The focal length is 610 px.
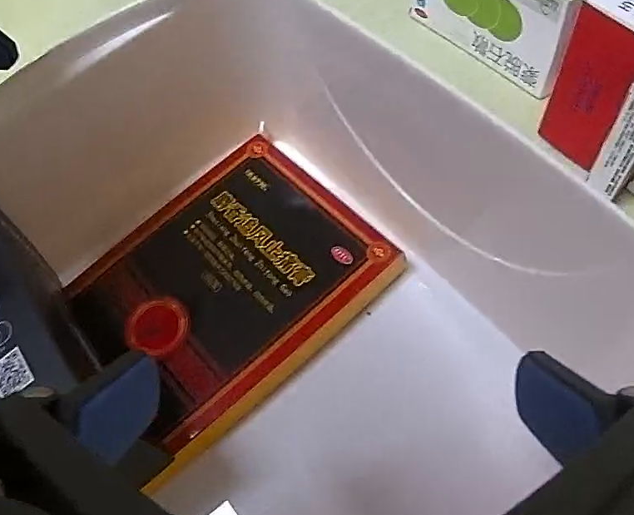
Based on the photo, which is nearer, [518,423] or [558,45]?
[518,423]

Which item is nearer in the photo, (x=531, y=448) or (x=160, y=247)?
(x=531, y=448)

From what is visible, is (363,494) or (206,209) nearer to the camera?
(363,494)

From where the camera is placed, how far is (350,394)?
0.28 m

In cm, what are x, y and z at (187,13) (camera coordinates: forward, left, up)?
(27.5, 6.2, 11.5)

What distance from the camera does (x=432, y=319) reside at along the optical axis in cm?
29.3

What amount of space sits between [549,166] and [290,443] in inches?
6.37

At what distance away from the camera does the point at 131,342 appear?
0.28 meters

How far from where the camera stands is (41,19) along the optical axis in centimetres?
47.7

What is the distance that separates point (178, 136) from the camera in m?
0.32

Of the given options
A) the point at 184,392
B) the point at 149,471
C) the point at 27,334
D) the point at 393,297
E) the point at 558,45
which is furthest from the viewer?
the point at 558,45

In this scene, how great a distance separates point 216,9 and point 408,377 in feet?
0.64

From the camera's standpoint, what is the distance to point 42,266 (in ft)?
0.89

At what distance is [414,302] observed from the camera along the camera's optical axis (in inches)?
11.70

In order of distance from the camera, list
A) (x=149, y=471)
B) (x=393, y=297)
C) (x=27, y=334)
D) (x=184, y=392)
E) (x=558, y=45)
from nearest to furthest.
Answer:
(x=27, y=334) < (x=149, y=471) < (x=184, y=392) < (x=393, y=297) < (x=558, y=45)

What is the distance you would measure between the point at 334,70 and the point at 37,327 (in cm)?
16.5

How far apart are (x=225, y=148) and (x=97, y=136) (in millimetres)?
75

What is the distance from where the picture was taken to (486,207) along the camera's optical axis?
0.795ft

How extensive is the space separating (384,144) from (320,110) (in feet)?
0.14

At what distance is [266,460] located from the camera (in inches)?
10.51

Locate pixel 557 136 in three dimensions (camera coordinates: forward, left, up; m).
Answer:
(0.343, -0.142, 0.070)

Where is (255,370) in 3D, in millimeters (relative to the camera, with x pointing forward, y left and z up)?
(270, 27, -50)

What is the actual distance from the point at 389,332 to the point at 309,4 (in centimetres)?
15.4
